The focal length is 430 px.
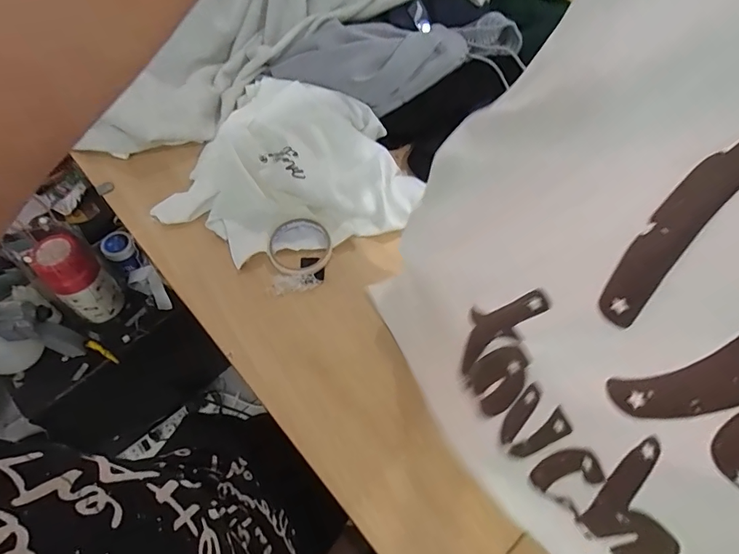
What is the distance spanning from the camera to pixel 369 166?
62.6cm

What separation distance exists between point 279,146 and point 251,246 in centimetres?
14.2

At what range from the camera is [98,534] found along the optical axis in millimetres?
161

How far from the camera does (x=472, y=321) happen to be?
0.410 metres

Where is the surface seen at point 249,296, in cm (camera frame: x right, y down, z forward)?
(-15.8, 2.6, 55.7)

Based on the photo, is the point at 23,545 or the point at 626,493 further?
the point at 626,493

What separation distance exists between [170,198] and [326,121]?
0.255 m

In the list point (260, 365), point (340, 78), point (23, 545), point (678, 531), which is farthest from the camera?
point (340, 78)

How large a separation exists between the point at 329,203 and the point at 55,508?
49.5 cm

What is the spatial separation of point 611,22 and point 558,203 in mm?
130

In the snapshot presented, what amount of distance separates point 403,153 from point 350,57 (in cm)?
16.4

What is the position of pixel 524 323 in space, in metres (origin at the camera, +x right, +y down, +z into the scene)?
(0.122, 0.036, 0.355)

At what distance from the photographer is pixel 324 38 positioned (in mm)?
670

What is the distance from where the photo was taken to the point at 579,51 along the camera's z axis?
13.78 inches

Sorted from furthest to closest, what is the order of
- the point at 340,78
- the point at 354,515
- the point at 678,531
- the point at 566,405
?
the point at 340,78 > the point at 354,515 > the point at 566,405 > the point at 678,531

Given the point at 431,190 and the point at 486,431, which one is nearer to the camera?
the point at 486,431

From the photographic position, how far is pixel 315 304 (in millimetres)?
556

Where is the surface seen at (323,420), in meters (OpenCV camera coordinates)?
(-0.054, 0.163, 0.493)

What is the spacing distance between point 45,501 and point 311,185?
1.600 feet

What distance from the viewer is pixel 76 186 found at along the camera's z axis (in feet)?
3.071

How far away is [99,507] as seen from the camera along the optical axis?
0.168 m

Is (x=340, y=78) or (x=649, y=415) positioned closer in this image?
(x=649, y=415)

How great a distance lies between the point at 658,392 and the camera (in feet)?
0.876
